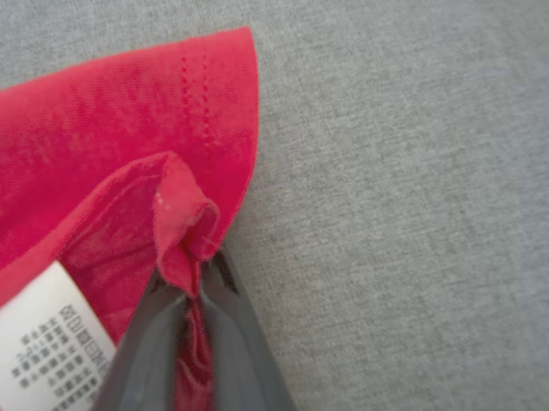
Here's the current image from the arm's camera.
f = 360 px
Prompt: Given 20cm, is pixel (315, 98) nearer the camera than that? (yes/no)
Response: Yes

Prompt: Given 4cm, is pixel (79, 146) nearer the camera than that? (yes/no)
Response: No

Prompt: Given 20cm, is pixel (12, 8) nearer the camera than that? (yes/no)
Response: Yes

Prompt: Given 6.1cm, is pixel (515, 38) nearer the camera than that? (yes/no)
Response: No

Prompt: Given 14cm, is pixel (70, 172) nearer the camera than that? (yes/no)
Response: Yes

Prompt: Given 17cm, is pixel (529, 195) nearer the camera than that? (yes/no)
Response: Yes

